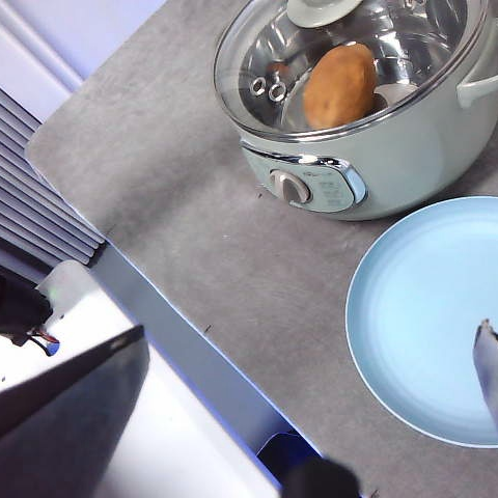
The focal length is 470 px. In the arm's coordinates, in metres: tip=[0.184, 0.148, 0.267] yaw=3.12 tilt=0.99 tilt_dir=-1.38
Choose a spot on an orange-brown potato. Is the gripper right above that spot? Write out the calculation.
Orange-brown potato: pixel (338, 85)
Where the gripper would land: (421, 472)
Error right in the image ≈ -0.022 m
Error up in the image ≈ 0.298 m
Image right, in the arm's axes = (cos(yaw), sin(yaw)) = (cos(3.12), sin(3.12)) = (-1.000, 0.022)
Image up, in the arm's axes = (-sin(yaw), cos(yaw)) = (-0.022, -1.000)
Move = error right · image right + error up · image up = -0.022 · (-1.000, 0.022) + 0.298 · (-0.022, -1.000) = (0.015, -0.298) m
New position = tip + move = (0.184, 0.148) + (0.015, -0.298) = (0.199, -0.150) m
Distance to move = √(0.015² + (-0.298)²) = 0.298 m
Lined up (within 0.02 m)? 0.298 ≥ 0.02, so no
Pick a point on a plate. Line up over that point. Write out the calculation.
Plate: pixel (482, 311)
Where the gripper would land: (421, 472)
Error right in the image ≈ 0.065 m
Error up in the image ≈ 0.112 m
Image right, in the arm's axes = (cos(yaw), sin(yaw)) = (cos(3.12), sin(3.12)) = (-1.000, 0.022)
Image up, in the arm's axes = (-sin(yaw), cos(yaw)) = (-0.022, -1.000)
Move = error right · image right + error up · image up = 0.065 · (-1.000, 0.022) + 0.112 · (-0.022, -1.000) = (-0.067, -0.111) m
New position = tip + move = (0.184, 0.148) + (-0.067, -0.111) = (0.117, 0.037) m
Distance to move = √((-0.067)² + (-0.111)²) = 0.130 m
Lined up before moving (within 0.02 m)? 0.130 ≥ 0.02, so no
